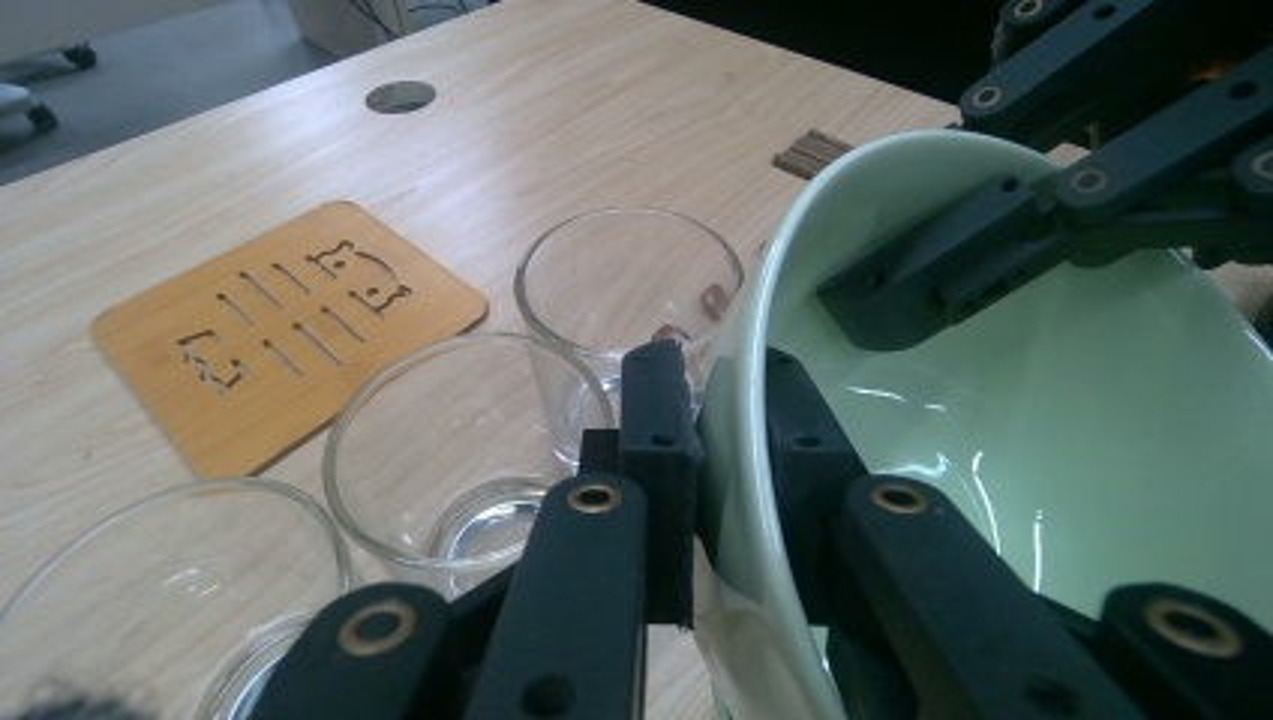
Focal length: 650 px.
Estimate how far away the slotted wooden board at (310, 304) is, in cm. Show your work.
Physical span: about 14.1 cm
Opposite edges: (151, 412), (405, 241)
Apparent span = sqrt((405 - 151)^2 + (412 - 241)^2) = 306 px
Depth = focal length * physical span / apparent span = 650 * 14.1 / 306 = 30.0 cm
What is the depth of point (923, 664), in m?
0.052
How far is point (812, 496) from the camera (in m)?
0.073
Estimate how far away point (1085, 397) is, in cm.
14.0
